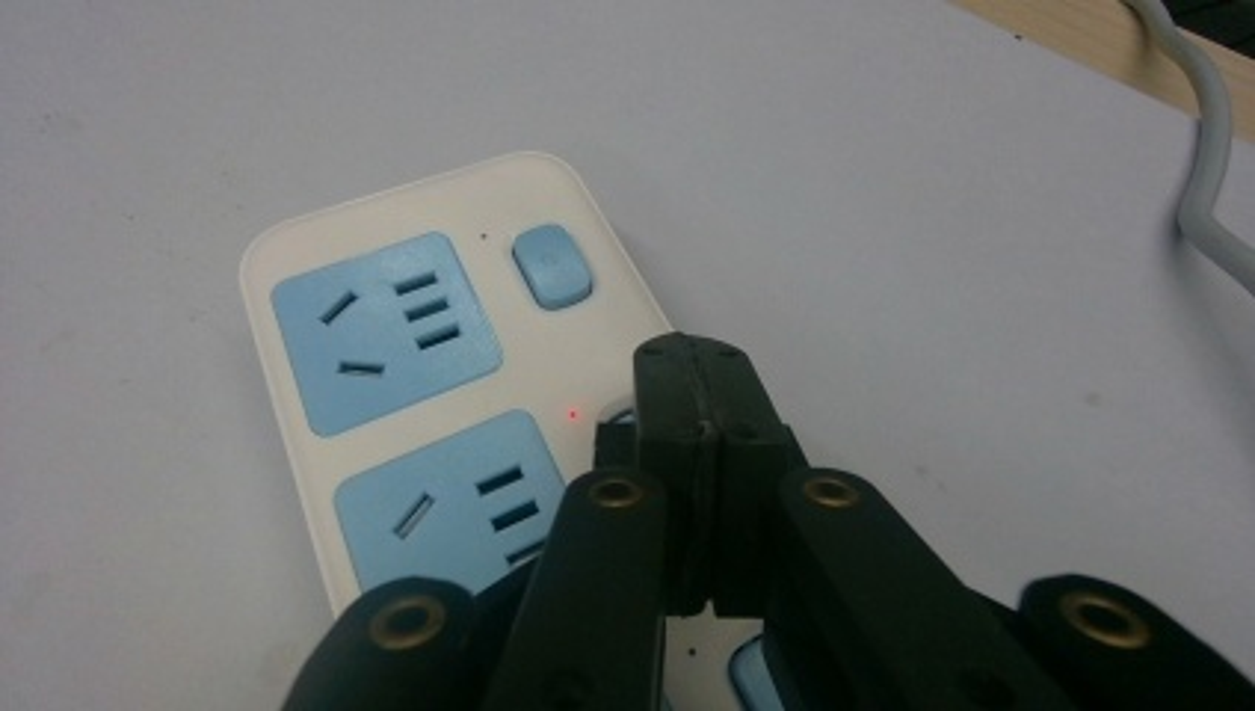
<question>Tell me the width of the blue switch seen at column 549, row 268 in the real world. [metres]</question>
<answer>Side to side, the width of the blue switch seen at column 549, row 268 is about 0.012 m.</answer>
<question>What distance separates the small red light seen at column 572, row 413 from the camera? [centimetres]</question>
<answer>The camera sees the small red light seen at column 572, row 413 at a depth of 11.2 cm.</answer>
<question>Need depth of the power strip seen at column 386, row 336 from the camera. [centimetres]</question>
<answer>The power strip seen at column 386, row 336 is at a depth of 11.6 cm.</answer>
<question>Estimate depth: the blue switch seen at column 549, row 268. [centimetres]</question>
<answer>The estimated depth of the blue switch seen at column 549, row 268 from the camera is 12.3 cm.</answer>
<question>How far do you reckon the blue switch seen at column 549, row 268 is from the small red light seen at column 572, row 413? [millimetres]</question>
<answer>Between the blue switch seen at column 549, row 268 and the small red light seen at column 572, row 413, the distance is 30 mm.</answer>
